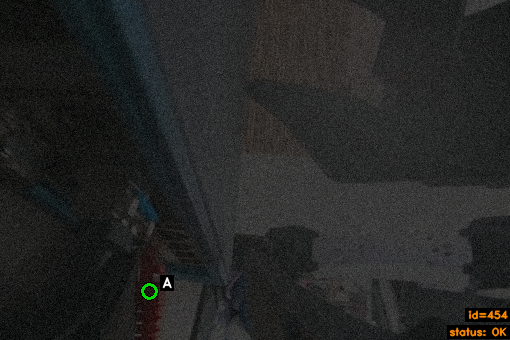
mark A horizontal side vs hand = left
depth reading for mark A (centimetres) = 13
